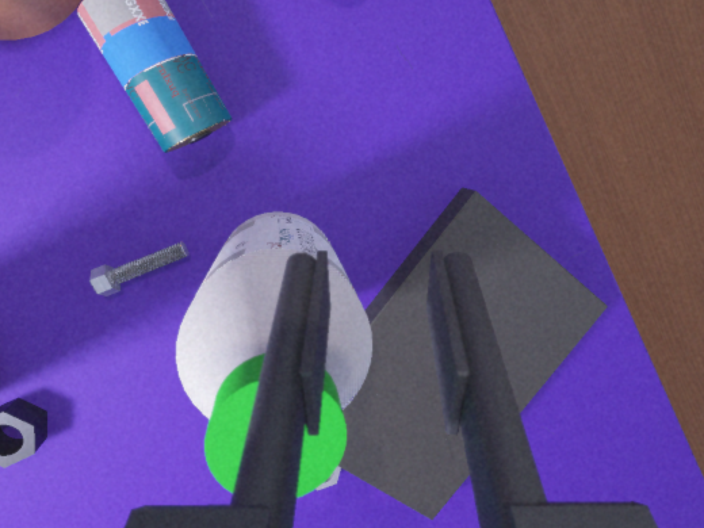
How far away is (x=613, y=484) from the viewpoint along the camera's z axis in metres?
0.315

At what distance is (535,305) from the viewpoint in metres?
0.249

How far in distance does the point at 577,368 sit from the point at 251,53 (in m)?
0.260

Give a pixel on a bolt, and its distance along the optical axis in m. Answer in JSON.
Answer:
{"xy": [138, 267], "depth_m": 0.224}

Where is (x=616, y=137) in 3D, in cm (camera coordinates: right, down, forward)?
(54.0, -25.9, 91.1)

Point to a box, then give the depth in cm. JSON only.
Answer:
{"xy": [402, 358], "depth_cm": 24.4}

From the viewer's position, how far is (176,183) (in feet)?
0.741

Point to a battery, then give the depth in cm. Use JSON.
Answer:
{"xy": [153, 61], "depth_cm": 18.2}

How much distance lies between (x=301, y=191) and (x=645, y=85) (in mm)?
957

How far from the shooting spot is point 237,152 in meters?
0.226

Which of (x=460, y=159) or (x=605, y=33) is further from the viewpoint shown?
(x=605, y=33)

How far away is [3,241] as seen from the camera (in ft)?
0.726

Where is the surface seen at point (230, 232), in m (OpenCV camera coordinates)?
(-0.060, -0.016, 0.235)

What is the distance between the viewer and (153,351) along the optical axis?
245 millimetres

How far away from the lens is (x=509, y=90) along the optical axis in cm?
23.8

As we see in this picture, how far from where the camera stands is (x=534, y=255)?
241mm

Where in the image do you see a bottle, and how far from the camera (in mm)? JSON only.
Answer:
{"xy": [243, 335], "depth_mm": 120}

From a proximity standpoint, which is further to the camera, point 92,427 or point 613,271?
point 613,271

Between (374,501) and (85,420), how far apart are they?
16.8 centimetres

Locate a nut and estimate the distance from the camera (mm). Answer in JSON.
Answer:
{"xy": [4, 444], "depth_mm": 239}

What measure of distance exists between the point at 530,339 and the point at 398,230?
0.309ft
